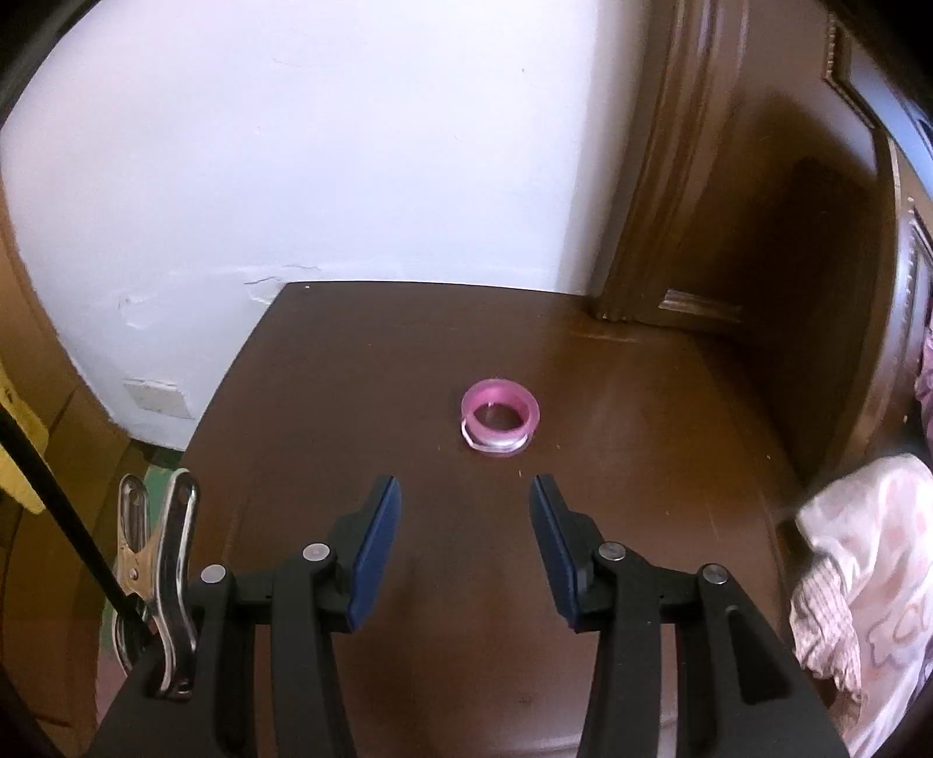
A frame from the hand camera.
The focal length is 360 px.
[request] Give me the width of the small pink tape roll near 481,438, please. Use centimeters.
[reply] 4
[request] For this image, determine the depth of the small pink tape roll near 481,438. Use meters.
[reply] 0.19
